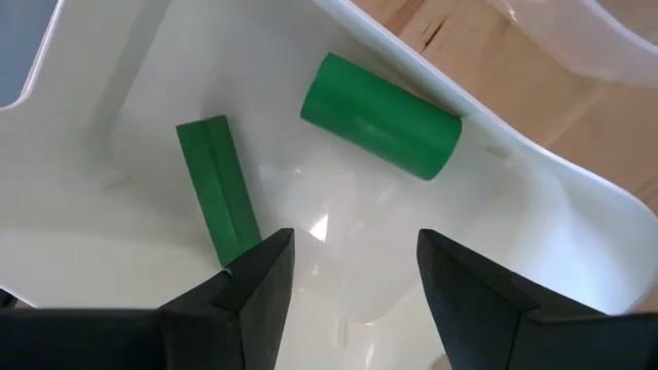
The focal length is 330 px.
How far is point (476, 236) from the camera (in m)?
0.171
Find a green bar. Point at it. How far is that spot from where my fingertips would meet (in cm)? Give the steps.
Where the fingertips would meet: pixel (362, 246), depth ≈ 11.0 cm
Green bar: pixel (218, 207), depth ≈ 15.4 cm
Ahead = object depth - fingertip depth = 15.4 - 11.0 = 4.4 cm
Right of the fingertips ≈ -6.2 cm
Down from the fingertips ≈ -1.0 cm
Straight-line distance = sqrt(ahead^2 + right^2 + down^2) = sqrt(4.4^2 + (-6.2)^2 + (-1.0)^2) = 7.7 cm
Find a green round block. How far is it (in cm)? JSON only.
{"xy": [380, 102], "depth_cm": 13.0}
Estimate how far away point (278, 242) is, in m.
0.093
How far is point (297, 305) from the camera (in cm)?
18.6
